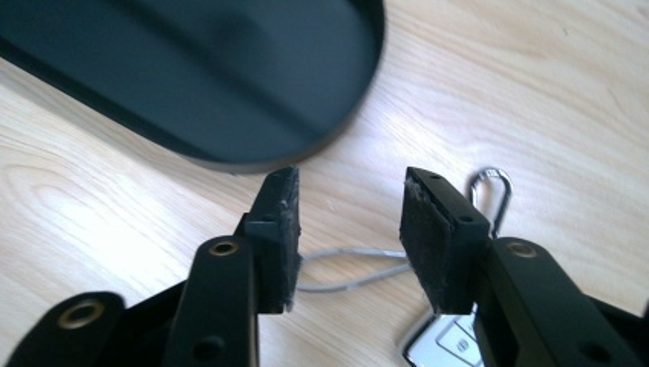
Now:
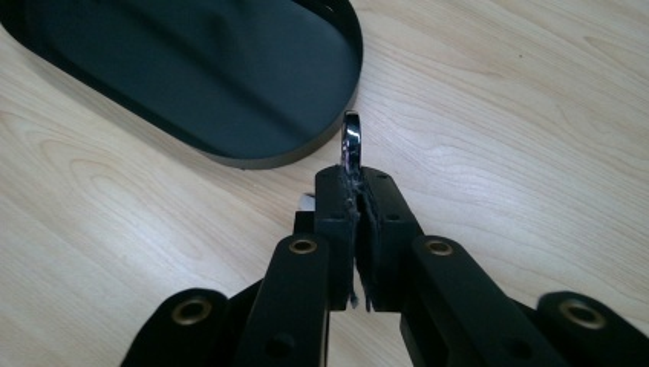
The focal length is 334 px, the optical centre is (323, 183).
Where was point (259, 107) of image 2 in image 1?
[251, 95]
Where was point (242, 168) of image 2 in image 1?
[233, 174]
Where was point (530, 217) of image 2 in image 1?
[582, 226]
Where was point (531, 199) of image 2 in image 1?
[583, 204]
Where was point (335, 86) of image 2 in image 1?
[346, 68]
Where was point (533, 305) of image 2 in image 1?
hidden
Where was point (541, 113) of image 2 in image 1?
[590, 101]
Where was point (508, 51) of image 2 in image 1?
[551, 25]
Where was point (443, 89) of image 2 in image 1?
[475, 72]
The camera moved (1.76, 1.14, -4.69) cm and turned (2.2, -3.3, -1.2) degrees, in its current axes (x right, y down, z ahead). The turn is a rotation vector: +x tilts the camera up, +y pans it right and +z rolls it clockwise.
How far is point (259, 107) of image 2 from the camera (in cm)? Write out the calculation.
In image 1: (251, 95)
Lens distortion: small
Corrected for the turn = (251, 95) rotated by (-2.2, 3.3, 1.2) degrees = (273, 108)
Disparity in x = 273 - 259 = 14 px
Pixels from centre = 273 - 323 = -50 px
Depth = (focal length * move right - pixels from centre * move ahead) / disparity = (334 * 1.76 - (-50) * (-4.69)) / 14 = (587.84 - 234.5) / 14 = 353.34 / 14 = 25.2 cm
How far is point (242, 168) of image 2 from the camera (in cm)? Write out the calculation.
In image 1: (233, 174)
Lens distortion: small
Corrected for the turn = (233, 174) rotated by (-2.2, 3.3, 1.2) degrees = (253, 185)
Disparity in y = 185 - 168 = 17 px
Pixels from centre = 185 - 183 = 2 px
Depth = (focal length * move down - pixels from centre * move ahead) / disparity = (334 * 1.14 - 2 * (-4.69)) / 17 = (380.76 - (-9.38)) / 17 = 390.14 / 17 = 22.9 cm
